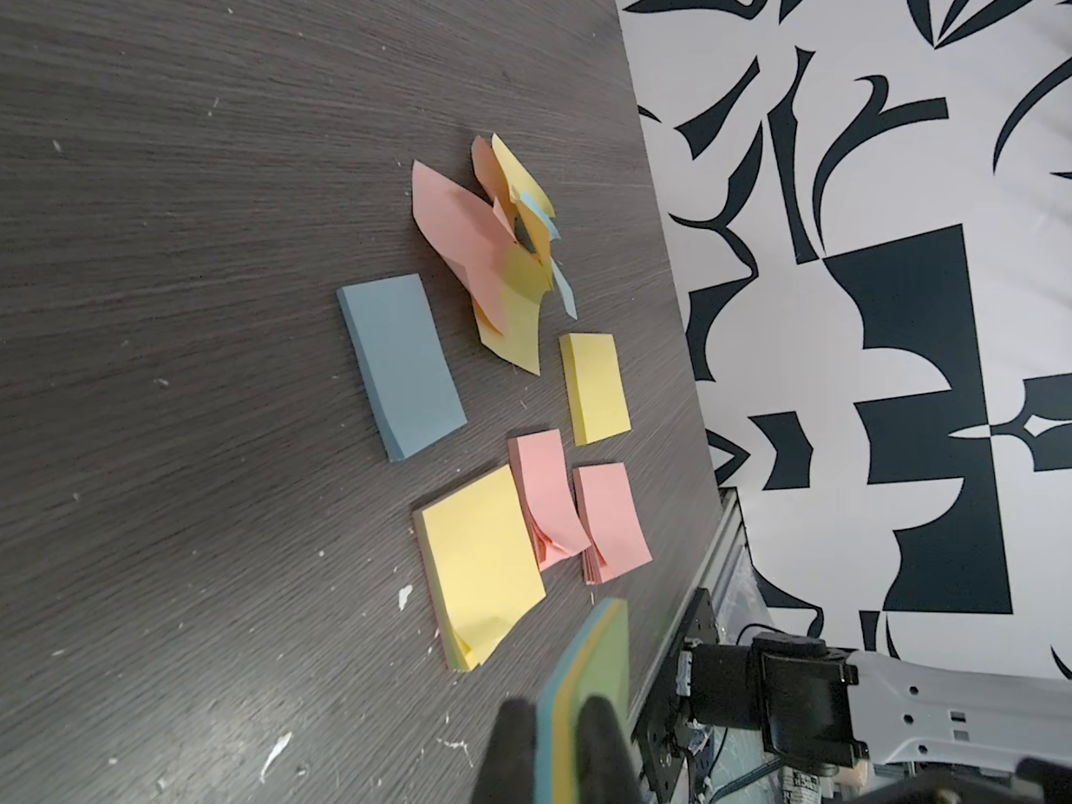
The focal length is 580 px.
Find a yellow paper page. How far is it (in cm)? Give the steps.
Pixel: (473, 536)
Opposite edges: (459, 489), (501, 640)
Apparent span = sqrt((501 - 459)^2 + (640 - 489)^2) = 157 px
Real span: about 7.6 cm
Depth = focal length * real span / apparent span = 580 * 7.6 / 157 = 28.1 cm
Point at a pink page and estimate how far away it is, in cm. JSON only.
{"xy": [538, 453], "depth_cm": 36.7}
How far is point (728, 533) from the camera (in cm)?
73.9
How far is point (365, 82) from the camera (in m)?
0.286
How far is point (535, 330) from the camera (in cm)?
39.3
